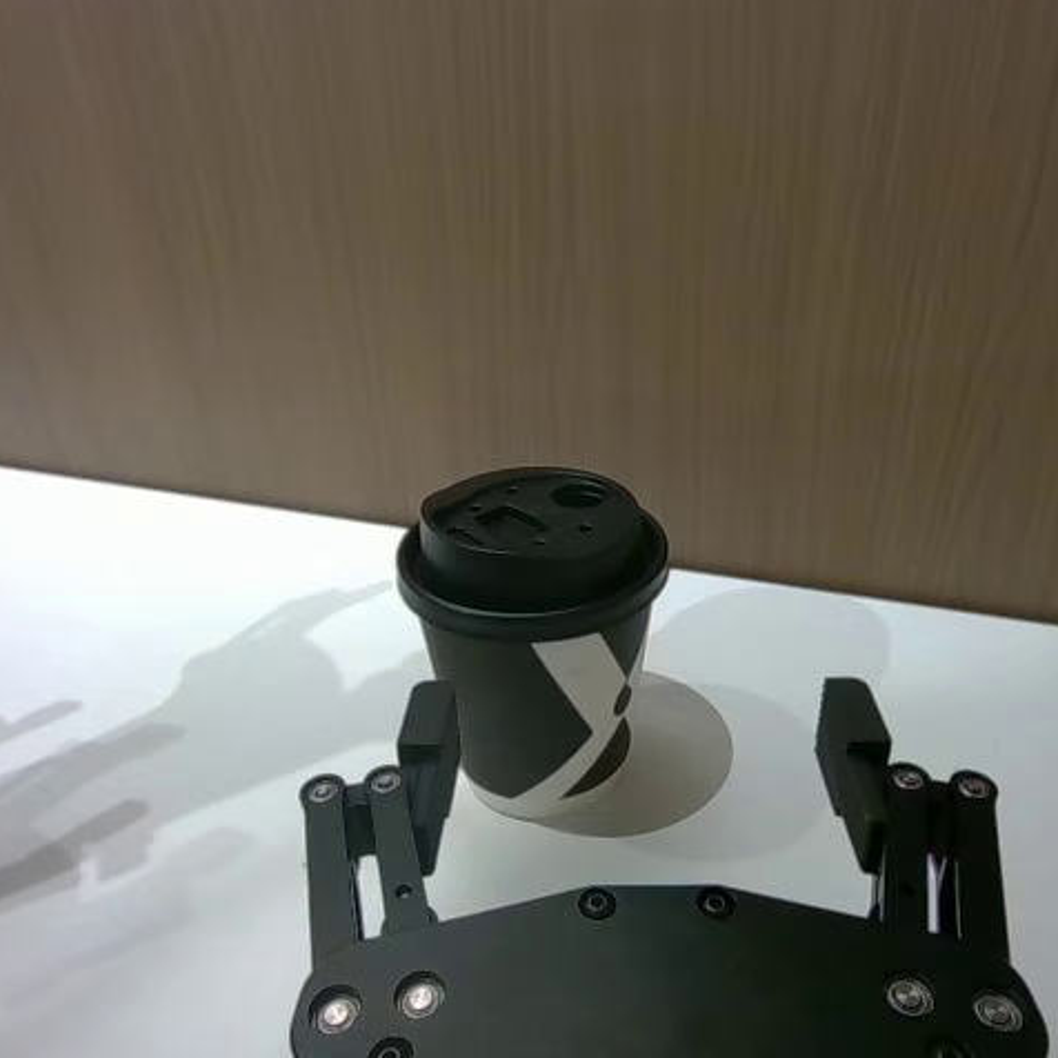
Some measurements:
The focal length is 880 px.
Edge to edge, the cup located at (530, 659) spans 7.8 cm.
The length of the cup located at (530, 659) is about 11.5 cm.
The camera sees the cup located at (530, 659) at a depth of 26.4 cm.
